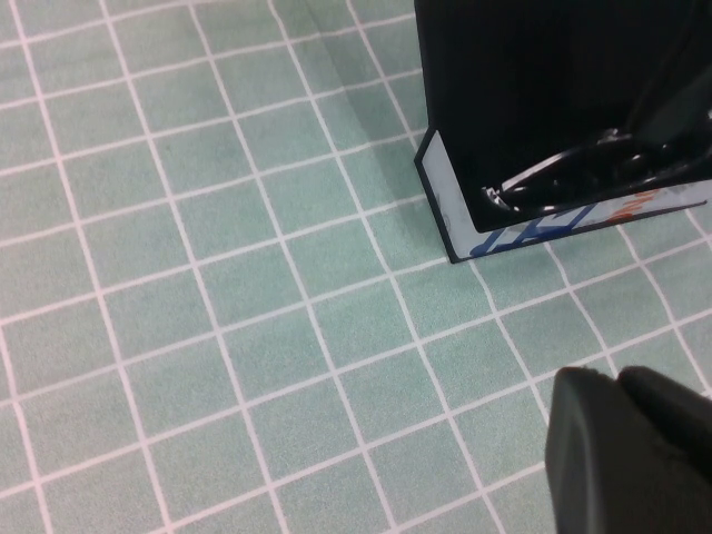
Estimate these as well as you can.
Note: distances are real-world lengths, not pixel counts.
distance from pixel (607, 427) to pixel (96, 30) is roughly 39.0cm
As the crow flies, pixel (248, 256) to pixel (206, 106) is 9.6cm.
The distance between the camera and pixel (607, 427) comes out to 9.0cm.
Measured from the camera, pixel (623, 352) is 36.9cm away.
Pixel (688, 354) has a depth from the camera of 37.4cm.
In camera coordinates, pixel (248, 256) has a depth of 35.8cm.
